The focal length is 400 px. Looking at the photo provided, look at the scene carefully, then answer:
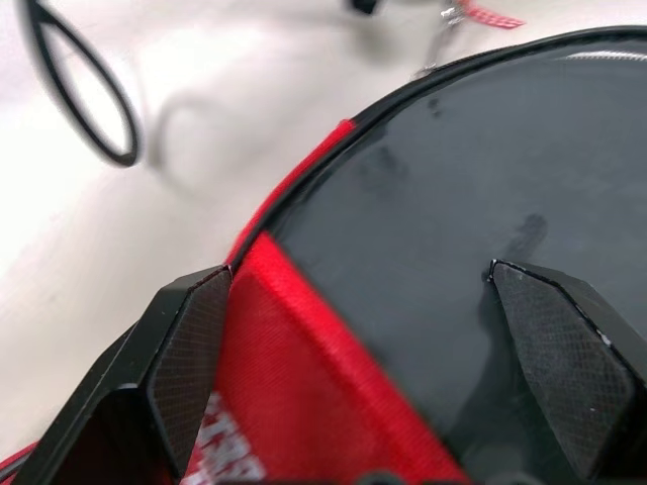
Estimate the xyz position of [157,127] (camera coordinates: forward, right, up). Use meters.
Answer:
(0.156, -0.063, 0.045)

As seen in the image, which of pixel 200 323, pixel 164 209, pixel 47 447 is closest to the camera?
pixel 47 447

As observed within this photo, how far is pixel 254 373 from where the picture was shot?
0.312 feet

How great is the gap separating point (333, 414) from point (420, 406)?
0.02m

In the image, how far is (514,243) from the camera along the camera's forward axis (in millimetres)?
106

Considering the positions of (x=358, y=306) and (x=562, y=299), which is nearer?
(x=562, y=299)

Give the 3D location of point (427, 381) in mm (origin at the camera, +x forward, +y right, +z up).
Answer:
(92, 25, -32)

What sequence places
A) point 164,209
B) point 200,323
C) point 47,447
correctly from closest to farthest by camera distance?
1. point 47,447
2. point 200,323
3. point 164,209

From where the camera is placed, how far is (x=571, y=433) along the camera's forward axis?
0.07 metres

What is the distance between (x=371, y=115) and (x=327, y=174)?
2.4cm

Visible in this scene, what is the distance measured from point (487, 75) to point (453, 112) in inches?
0.74

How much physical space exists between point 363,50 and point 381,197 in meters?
0.08

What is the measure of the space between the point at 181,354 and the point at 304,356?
32 millimetres

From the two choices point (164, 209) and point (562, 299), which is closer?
point (562, 299)

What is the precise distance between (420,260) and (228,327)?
5.3 centimetres

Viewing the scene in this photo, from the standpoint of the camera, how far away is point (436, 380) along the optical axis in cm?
9.2

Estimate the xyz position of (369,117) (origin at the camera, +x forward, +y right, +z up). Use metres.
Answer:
(0.122, 0.016, 0.038)

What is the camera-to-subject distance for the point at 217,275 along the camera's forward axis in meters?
0.09

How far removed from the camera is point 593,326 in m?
0.07

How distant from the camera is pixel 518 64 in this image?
0.413 feet

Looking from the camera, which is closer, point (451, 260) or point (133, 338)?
point (133, 338)

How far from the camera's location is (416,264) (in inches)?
4.18

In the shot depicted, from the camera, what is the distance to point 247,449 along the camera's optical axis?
0.09 m
